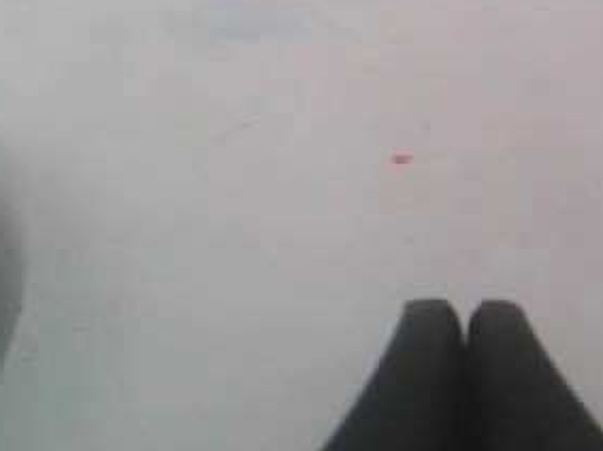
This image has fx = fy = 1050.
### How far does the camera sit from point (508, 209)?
About 0.377 metres from the camera.

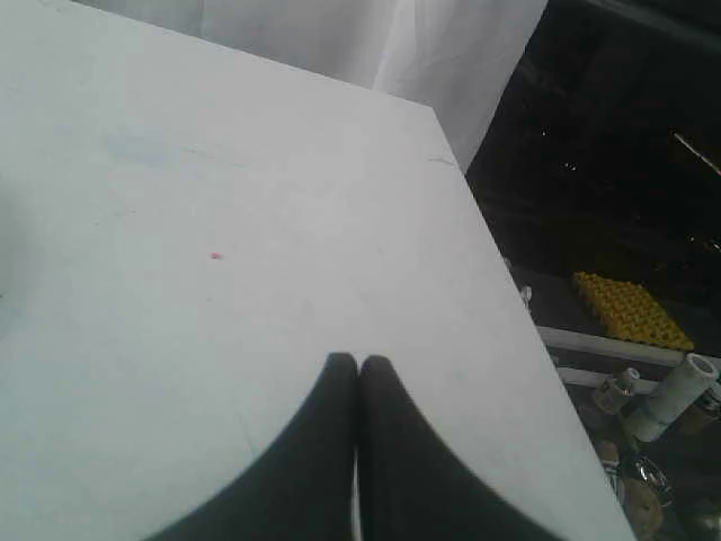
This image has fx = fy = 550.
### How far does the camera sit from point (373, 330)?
About 0.382 metres from the camera.

